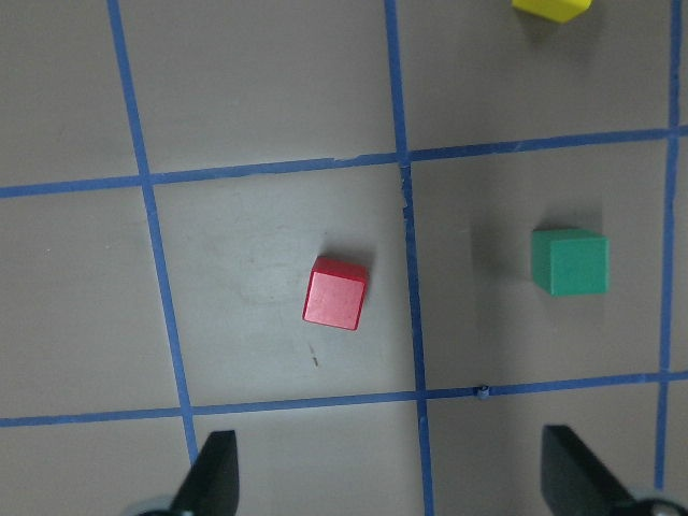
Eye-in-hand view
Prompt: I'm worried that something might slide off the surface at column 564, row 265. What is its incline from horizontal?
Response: 1 degree

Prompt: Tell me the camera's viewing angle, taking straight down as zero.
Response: 12 degrees

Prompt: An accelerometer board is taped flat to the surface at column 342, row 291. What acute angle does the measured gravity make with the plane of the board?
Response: 87 degrees

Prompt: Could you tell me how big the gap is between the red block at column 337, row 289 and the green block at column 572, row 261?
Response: 152 mm

